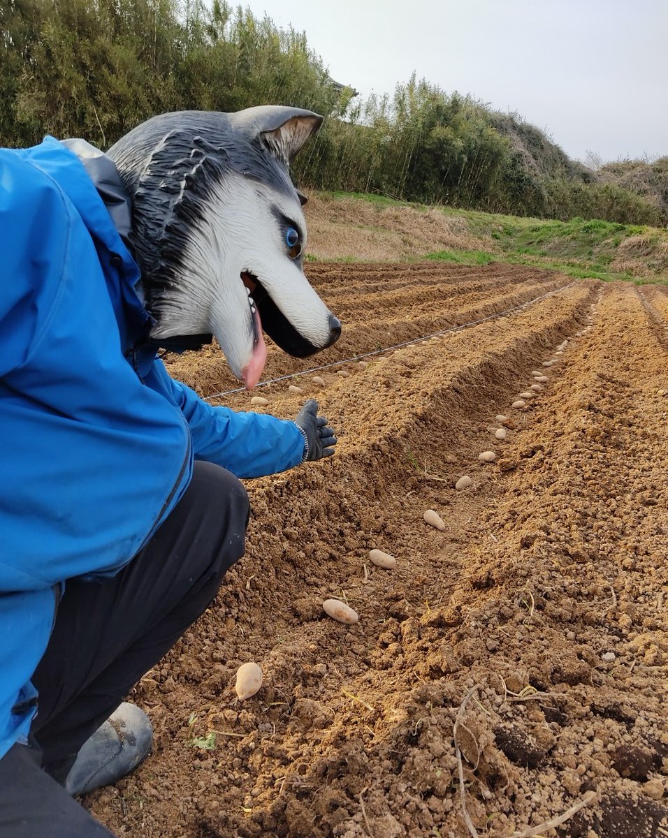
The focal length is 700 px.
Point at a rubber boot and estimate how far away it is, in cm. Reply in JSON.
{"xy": [112, 751], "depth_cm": 88.8}
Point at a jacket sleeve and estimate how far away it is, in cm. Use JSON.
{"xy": [238, 436], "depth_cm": 101.3}
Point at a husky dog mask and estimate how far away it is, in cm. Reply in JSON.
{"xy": [226, 231], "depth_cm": 70.8}
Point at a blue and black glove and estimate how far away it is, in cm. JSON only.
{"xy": [315, 432], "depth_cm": 113.7}
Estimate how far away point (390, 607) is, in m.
1.240
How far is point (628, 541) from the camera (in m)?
1.363
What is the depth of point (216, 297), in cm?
72.0
